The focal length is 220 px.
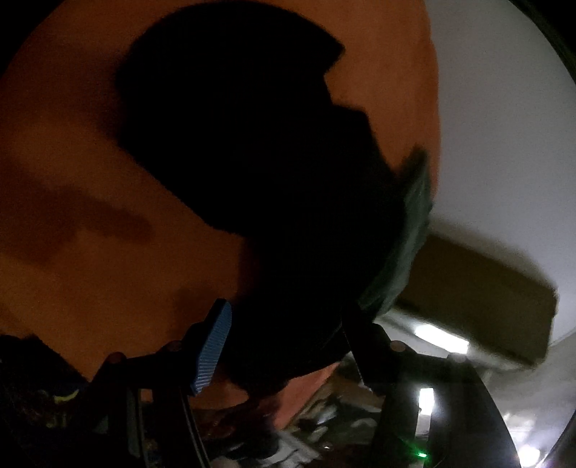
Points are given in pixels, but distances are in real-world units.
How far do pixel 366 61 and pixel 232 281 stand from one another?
0.32 m

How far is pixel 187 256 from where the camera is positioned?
146 millimetres

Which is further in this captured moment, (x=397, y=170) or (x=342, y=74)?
(x=397, y=170)

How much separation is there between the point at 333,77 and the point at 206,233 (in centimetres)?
20.0

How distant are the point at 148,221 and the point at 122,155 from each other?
4.4 centimetres

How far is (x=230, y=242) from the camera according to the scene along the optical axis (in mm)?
174

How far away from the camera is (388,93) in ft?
0.95

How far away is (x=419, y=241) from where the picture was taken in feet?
2.23

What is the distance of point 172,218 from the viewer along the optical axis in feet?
0.42

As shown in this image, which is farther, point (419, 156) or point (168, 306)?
point (419, 156)

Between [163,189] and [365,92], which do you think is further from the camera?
[365,92]

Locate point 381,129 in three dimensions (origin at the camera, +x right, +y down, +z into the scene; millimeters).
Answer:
(157, -184, 304)

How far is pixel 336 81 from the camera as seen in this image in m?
0.19

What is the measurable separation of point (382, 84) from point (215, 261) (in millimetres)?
350

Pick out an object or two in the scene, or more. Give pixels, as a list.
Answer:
- orange cover (72, 144)

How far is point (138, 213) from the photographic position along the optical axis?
0.11 metres

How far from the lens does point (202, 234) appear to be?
15.1 cm

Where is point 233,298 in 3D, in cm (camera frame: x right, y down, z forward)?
(-4.9, 5.4, 20.0)
